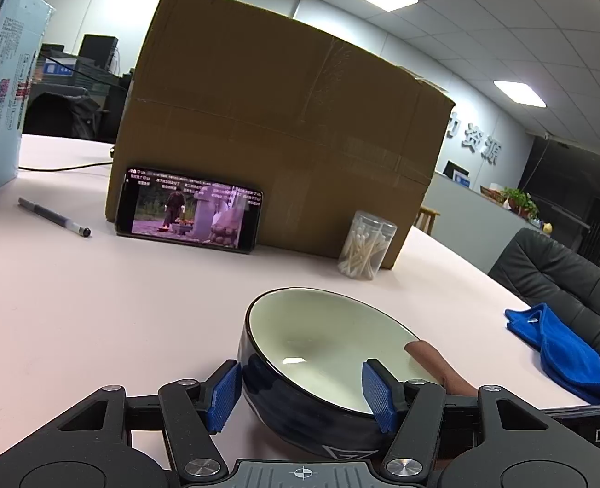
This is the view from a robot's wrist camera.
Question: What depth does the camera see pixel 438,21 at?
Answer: 291.7 centimetres

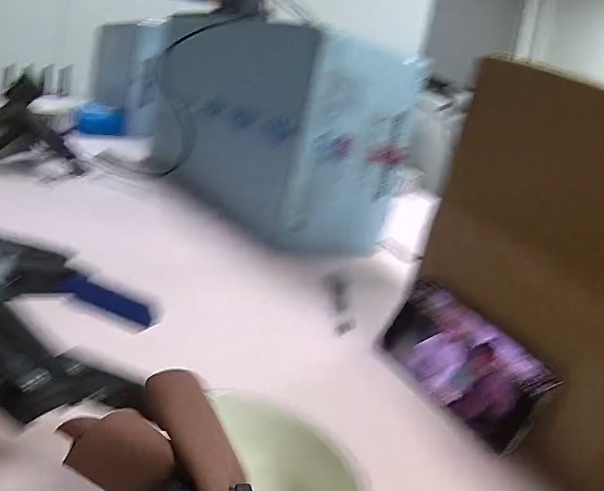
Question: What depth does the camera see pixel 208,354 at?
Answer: 42.1 centimetres

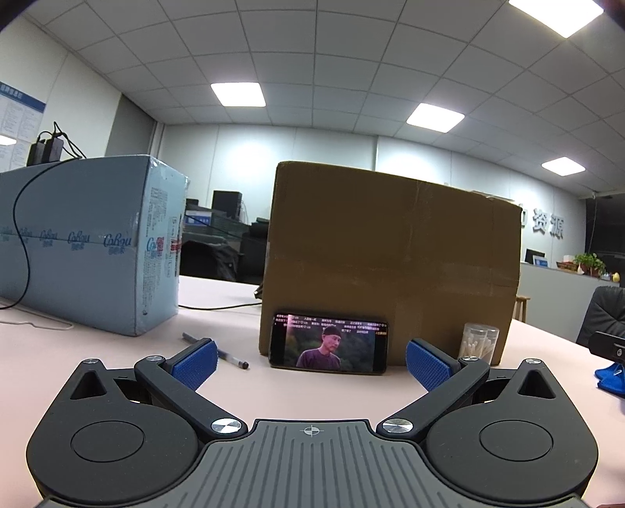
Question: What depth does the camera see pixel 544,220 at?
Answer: 393.5 centimetres

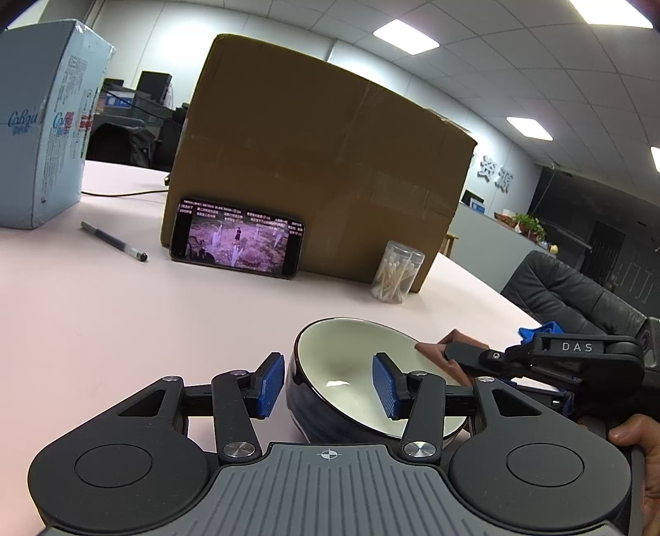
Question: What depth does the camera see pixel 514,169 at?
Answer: 466.0 centimetres

